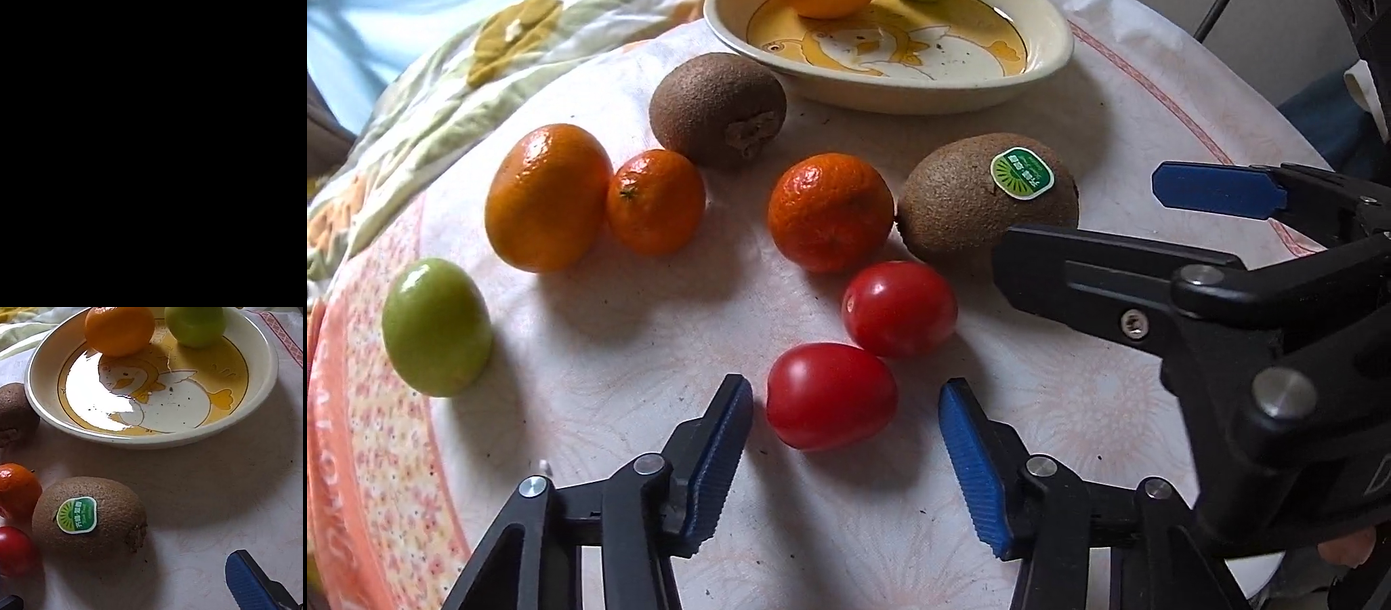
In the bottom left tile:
[request] What is the distance between the camera and the cream duck plate seen at column 260, row 339, in meters?
[reply] 0.191 m
[request] What is the distance between the camera and the point at column 252, row 383, in meters?
[reply] 0.188 m
[request] What is the distance between the camera and the round table seen at column 264, row 510, in meters?
[reply] 0.152 m
[request] What is the distance between the camera and the green fruit seen at column 195, row 316, in meters?
[reply] 0.194 m
[request] What is the distance between the camera and the stickered kiwi seen at column 89, row 517, in meters?
[reply] 0.119 m
[request] What is the distance between the camera and the quilted bed seen at column 6, row 308, in meters?
[reply] 0.722 m
[request] Can you tell me whether the point at column 294, row 431 or the point at column 41, row 568 is closer to the camera?
[reply] The point at column 41, row 568
[request] how much further back is the point at column 30, row 524 compared to the point at column 72, row 603
Use meters.
[reply] 0.028 m
